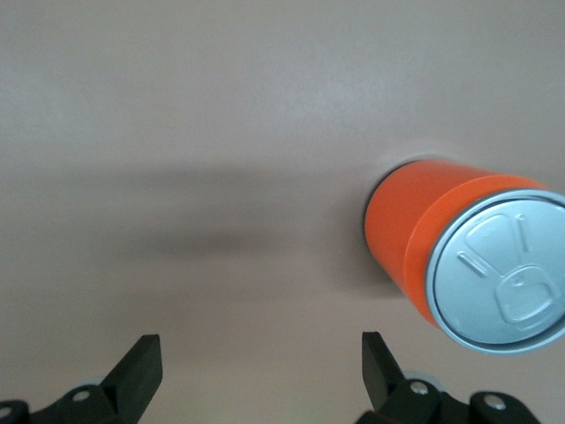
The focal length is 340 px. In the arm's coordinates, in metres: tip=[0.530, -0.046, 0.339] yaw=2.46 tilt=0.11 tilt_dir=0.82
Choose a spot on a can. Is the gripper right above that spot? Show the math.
Can: at (468, 238)
Spot straight below the gripper: (276, 199)
Error right in the picture ≈ 0.179 m
Error up in the picture ≈ 0.001 m
Picture right, in the arm's axes = (cos(yaw), sin(yaw)) = (cos(2.46), sin(2.46)) = (-0.777, 0.630)
Picture up, in the arm's axes = (-sin(yaw), cos(yaw)) = (-0.630, -0.777)
Move = error right · picture right + error up · picture up = 0.179 · (-0.777, 0.630) + 0.001 · (-0.630, -0.777) = (-0.140, 0.112) m
New position = tip + move = (0.530, -0.046) + (-0.140, 0.112) = (0.390, 0.066) m
Length of the move = √((-0.140)² + 0.112²) = 0.179 m
Lined up (within 0.02 m)? 0.179 ≥ 0.02, so no
